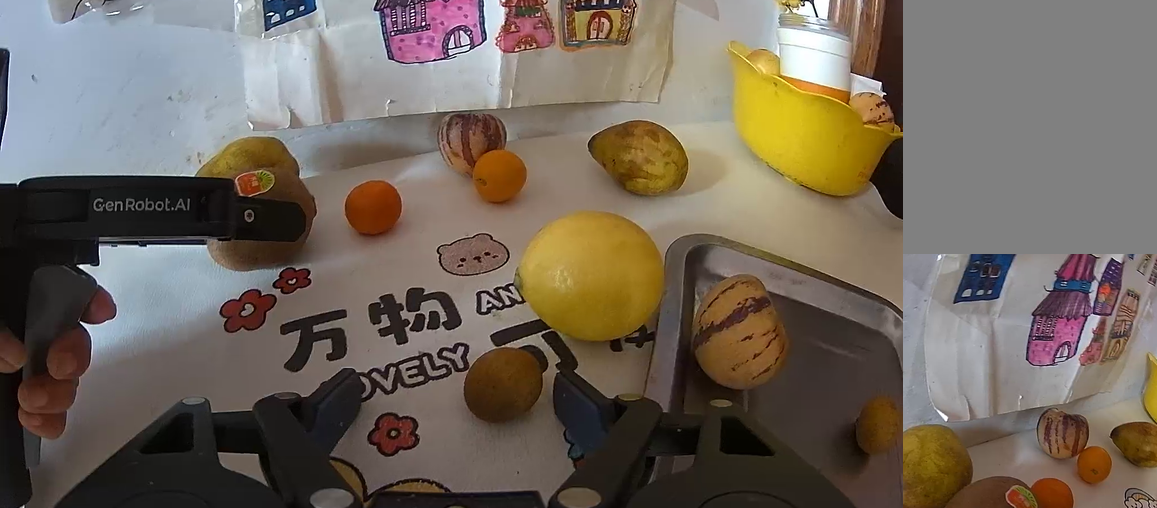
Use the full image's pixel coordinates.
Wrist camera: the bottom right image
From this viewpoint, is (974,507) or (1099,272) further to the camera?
(1099,272)

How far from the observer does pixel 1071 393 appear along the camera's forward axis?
1.096 ft

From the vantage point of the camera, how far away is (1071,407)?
1.240 feet

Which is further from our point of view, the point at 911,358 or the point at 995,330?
the point at 995,330

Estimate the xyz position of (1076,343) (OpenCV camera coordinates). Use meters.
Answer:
(0.046, -0.038, 0.298)

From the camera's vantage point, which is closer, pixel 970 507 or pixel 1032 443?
pixel 970 507

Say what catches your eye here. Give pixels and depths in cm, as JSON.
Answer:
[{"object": "pear", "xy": [920, 472], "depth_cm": 13.5}]

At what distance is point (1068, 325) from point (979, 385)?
11.7cm

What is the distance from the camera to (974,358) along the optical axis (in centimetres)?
19.5

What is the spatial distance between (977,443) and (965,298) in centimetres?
13.0

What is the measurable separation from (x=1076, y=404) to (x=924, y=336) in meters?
0.26

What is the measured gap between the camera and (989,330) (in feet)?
0.67

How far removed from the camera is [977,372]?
0.650 ft

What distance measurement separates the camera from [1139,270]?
1.142ft

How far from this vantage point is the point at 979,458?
238mm

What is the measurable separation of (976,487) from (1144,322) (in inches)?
16.48

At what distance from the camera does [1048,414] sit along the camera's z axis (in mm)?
281

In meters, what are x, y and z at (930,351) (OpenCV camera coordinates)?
(-0.056, -0.018, 0.169)
